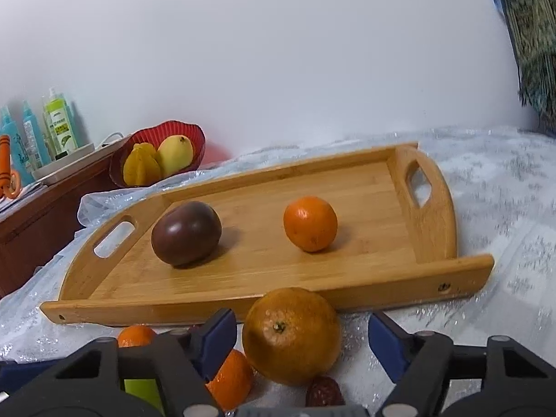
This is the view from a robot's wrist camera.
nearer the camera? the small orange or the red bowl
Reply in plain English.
For the small orange versus the red bowl, closer to the camera is the small orange.
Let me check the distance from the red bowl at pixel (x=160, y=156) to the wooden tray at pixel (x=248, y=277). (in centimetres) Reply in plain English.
Straight-line distance, the red bowl to the wooden tray: 45.9 cm.
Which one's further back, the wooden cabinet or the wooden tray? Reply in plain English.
Between the wooden cabinet and the wooden tray, the one lying at greater depth is the wooden cabinet.
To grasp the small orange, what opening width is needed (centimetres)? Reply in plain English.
To grasp the small orange, the gripper must open about 4.0 cm.
